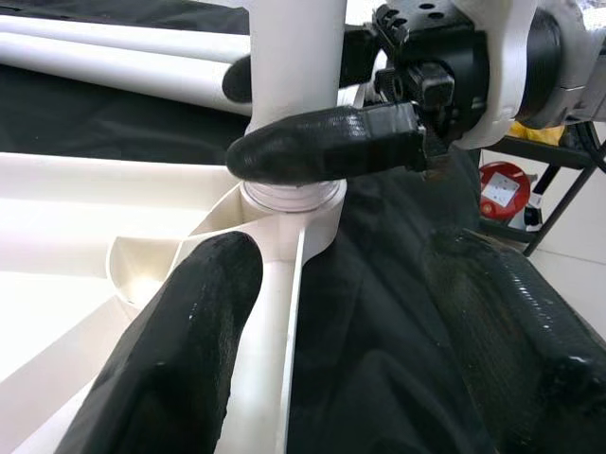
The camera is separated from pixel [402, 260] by 8.6 in.
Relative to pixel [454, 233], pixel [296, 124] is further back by 1.6 in.
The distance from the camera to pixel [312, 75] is 6.1 in.
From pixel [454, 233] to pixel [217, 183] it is 5.5 in.
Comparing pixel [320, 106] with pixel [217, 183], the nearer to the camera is pixel [320, 106].
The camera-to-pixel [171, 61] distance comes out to 11.9 in.
